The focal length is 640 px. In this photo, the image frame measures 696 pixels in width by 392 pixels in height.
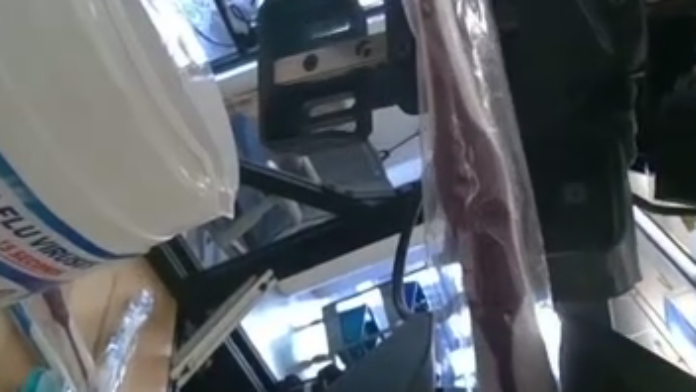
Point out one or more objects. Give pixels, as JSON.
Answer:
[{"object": "sleeve", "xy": [489, 359]}]

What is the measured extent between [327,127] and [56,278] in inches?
3.69

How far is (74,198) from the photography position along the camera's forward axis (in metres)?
0.158

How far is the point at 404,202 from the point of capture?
0.704 metres

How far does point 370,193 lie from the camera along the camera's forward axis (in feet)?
2.287

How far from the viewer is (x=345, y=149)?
22.2 centimetres

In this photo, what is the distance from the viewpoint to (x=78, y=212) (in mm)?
161

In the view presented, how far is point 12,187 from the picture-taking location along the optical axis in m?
0.151

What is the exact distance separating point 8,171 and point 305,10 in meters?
0.120

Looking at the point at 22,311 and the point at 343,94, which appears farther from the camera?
the point at 22,311

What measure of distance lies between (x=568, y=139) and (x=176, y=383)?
21.45 inches

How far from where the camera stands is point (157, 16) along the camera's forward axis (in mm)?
182

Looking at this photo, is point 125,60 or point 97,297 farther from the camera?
point 97,297

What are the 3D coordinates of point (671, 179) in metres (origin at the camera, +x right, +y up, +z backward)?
(0.126, 0.007, -0.234)

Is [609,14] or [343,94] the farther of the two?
[343,94]

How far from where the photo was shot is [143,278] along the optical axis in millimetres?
671

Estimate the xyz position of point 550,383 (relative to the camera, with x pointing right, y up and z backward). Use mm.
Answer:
(32, -29, -96)
